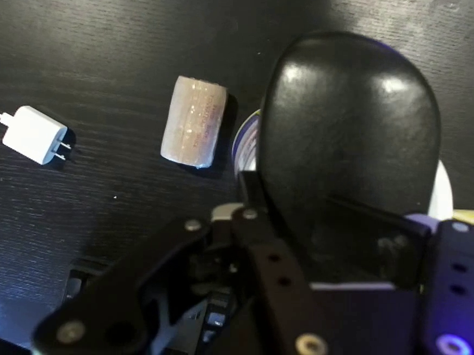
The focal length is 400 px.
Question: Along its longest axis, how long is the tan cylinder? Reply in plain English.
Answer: 0.077 m end to end.

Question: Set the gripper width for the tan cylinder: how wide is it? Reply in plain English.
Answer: Something like 0.050 m.

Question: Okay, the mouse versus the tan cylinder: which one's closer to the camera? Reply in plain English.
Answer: Pretty sure it's the mouse.

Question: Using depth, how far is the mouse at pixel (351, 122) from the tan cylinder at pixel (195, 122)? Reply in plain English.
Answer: My estimate is 0.224 m.

